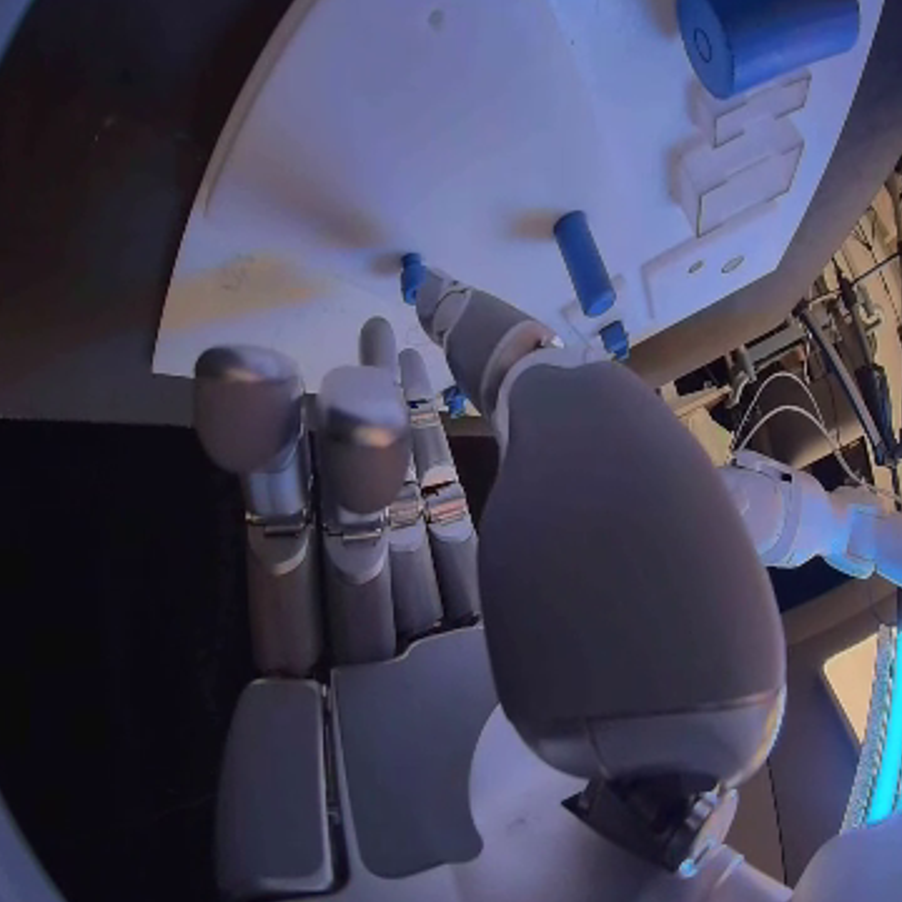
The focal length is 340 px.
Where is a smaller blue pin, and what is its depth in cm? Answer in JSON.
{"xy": [572, 234], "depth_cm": 14.0}
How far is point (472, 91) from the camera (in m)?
0.087
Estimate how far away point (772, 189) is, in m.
0.137
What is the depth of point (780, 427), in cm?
126.6
